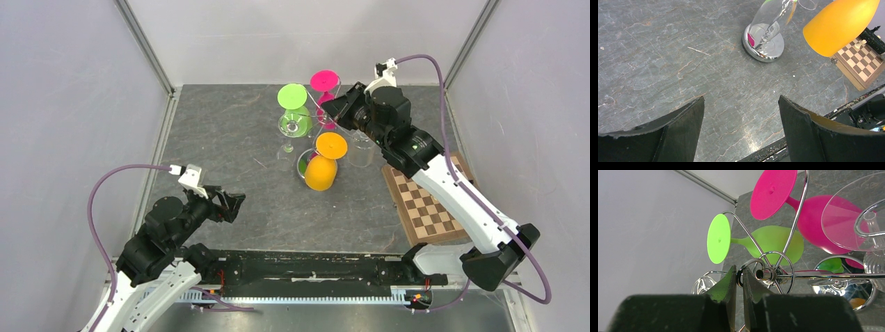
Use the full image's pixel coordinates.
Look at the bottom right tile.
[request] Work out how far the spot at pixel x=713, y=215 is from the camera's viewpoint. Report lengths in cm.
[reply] 87.0 centimetres
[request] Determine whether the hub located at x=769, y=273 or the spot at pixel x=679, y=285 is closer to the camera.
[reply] the hub located at x=769, y=273
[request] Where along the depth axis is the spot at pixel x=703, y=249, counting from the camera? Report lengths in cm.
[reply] 82.8 centimetres
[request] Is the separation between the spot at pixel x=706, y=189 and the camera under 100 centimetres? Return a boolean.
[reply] true
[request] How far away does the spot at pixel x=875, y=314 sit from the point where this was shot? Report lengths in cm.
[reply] 33.1 centimetres
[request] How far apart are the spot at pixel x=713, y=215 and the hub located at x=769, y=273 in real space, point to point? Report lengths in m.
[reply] 0.773 metres
